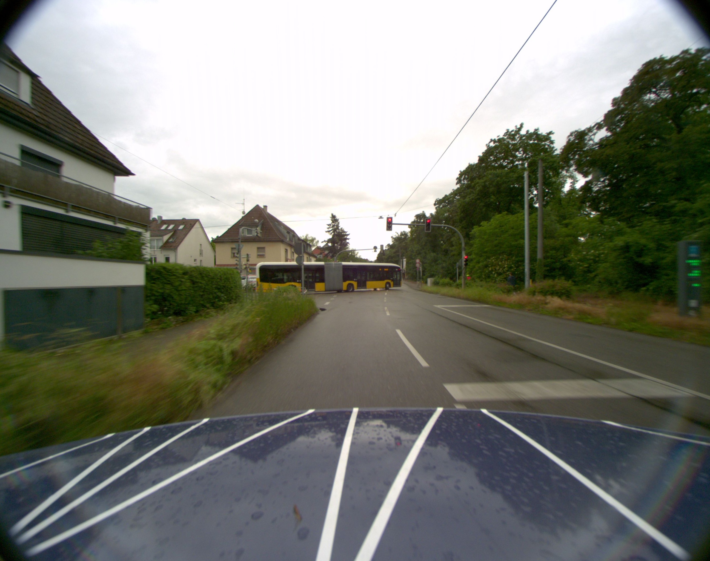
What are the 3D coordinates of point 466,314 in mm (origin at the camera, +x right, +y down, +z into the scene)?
(4851, 1377, 10983)

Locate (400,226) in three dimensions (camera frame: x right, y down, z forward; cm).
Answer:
(332, -429, 1883)

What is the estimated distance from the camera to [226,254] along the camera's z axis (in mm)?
37707

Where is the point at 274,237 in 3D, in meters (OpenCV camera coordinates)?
(-12.28, -6.78, 37.28)

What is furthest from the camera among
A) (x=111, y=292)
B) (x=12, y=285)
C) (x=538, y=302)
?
(x=538, y=302)

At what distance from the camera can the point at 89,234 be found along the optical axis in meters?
9.77

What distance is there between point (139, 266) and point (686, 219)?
2232cm

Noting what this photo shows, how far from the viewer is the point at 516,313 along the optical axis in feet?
37.9

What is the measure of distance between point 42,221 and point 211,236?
135 feet

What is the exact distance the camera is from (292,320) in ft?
24.3

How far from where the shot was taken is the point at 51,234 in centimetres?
854

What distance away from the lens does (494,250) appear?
81.6 feet

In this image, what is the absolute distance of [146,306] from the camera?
7.31 m

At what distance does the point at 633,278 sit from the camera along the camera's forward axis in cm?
1272

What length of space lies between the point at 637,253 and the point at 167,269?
19.5 metres

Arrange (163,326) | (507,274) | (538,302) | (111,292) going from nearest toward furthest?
1. (111,292)
2. (163,326)
3. (538,302)
4. (507,274)

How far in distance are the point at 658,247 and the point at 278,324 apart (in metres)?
17.4

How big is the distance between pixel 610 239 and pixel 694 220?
2877 mm

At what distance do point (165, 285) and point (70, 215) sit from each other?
5386mm

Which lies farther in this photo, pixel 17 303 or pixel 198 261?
pixel 198 261

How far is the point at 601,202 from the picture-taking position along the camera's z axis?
17.5m

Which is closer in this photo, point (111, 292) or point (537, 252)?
point (111, 292)

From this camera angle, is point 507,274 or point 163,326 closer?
point 163,326
